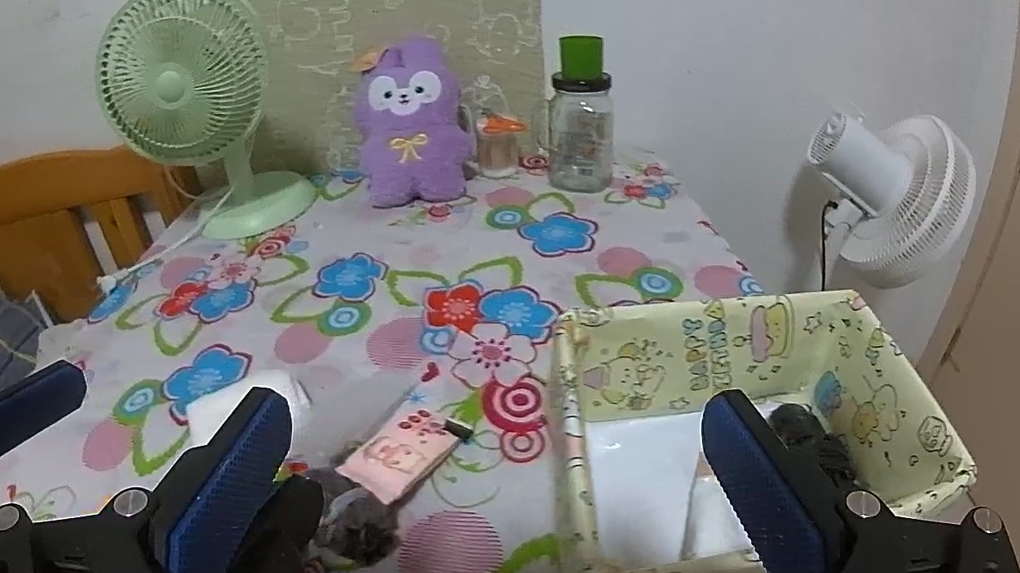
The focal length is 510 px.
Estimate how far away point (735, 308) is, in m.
0.27
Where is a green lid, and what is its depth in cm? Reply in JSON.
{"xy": [581, 57], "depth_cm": 55.8}
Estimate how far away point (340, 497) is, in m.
0.25
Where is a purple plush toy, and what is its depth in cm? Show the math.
Pixel: (411, 124)
Opposite edges: (357, 127), (460, 116)
Apparent span = √((460 − 357)² + (127 − 116)²) = 104 px
Real span ≈ 13.2 cm
Distance from the camera = focal length × real span / apparent span = 510 × 13.2 / 104 = 64.7 cm
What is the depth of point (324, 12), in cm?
63.6
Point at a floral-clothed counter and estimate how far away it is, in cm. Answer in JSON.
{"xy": [366, 345], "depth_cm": 41.0}
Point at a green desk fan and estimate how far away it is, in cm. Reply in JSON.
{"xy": [188, 88], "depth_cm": 45.3}
